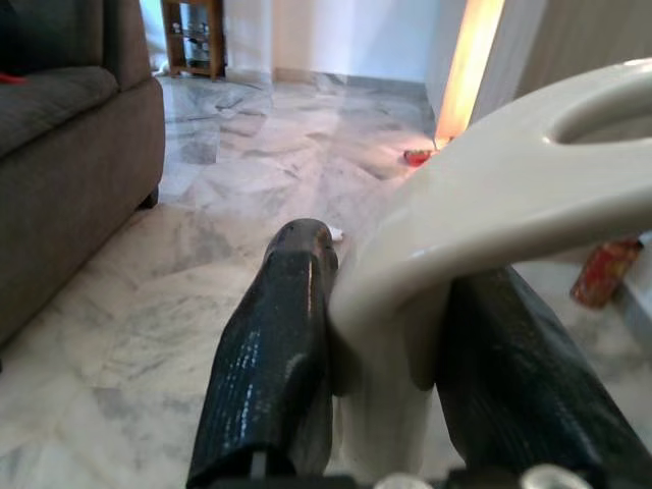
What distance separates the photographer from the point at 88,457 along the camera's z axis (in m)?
0.808

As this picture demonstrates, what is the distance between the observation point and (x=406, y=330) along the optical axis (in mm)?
65

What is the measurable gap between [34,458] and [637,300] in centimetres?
152.0

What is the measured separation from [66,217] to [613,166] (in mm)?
1110

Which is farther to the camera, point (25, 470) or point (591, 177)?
point (25, 470)

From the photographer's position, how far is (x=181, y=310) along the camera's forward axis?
1.109 meters

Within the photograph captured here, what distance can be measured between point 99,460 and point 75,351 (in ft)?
0.922

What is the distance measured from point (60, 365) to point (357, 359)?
3.621ft

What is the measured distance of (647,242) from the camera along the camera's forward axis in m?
1.179

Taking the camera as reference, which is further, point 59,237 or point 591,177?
point 59,237

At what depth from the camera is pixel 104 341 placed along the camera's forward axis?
3.295ft

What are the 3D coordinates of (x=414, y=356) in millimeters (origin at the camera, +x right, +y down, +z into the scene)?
(15, 20, 70)

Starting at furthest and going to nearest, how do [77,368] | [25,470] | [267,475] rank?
[77,368]
[25,470]
[267,475]

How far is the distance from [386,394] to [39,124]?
102.1 centimetres

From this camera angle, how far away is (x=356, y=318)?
0.063 meters

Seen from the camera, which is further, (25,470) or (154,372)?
(154,372)

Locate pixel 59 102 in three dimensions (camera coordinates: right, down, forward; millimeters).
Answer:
(-585, -303, 901)

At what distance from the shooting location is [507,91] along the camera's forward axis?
3.941 ft

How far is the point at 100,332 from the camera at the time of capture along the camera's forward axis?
102.6cm

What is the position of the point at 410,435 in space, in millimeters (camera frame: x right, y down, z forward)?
(18, 42, 89)

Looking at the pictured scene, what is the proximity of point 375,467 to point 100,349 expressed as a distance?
1069 millimetres

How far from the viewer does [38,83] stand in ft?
2.986

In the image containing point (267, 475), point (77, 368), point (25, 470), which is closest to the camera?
point (267, 475)
